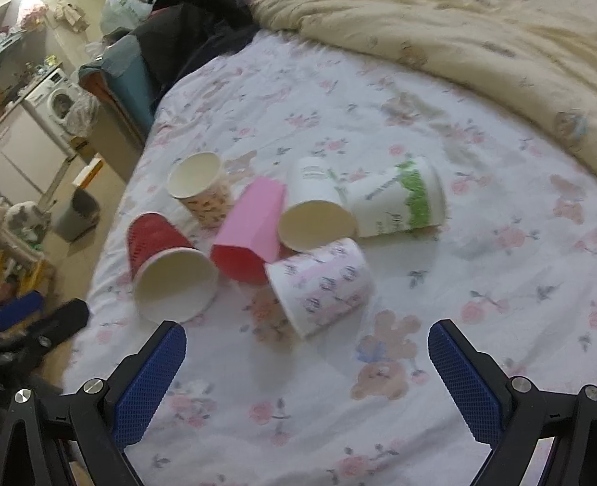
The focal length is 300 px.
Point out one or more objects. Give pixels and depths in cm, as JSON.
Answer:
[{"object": "cream quilt", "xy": [486, 24], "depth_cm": 35.6}, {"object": "floral-print cup", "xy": [323, 289], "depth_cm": 21.5}, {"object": "pink faceted cup", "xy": [249, 229], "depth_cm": 26.4}, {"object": "plain white cup", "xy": [316, 207], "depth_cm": 25.8}, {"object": "patterned cup", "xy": [201, 190], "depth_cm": 29.5}, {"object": "red ribbed cup", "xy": [165, 263], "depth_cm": 24.6}]

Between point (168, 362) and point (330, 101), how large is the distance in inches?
17.79

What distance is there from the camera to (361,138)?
37.7 cm

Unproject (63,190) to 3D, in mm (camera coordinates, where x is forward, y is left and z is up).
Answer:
(1800, 1901, 409)

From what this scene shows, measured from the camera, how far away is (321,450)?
7.35 inches

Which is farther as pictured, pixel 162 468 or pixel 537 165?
pixel 537 165

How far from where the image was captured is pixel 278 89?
496 millimetres

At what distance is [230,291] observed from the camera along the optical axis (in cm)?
29.8

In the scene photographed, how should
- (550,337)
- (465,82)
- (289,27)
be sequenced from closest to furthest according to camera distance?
(550,337) → (465,82) → (289,27)

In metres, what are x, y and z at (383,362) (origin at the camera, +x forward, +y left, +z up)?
(0.218, -0.068, -0.096)

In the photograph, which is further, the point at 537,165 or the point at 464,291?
the point at 537,165

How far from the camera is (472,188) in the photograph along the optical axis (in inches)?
11.07

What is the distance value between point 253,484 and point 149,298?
192 millimetres

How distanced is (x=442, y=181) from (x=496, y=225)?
0.272 feet

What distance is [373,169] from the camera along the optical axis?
34.3 cm

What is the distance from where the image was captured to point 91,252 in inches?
47.33

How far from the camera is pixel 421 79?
40.2 centimetres

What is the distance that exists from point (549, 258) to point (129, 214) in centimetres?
52.6
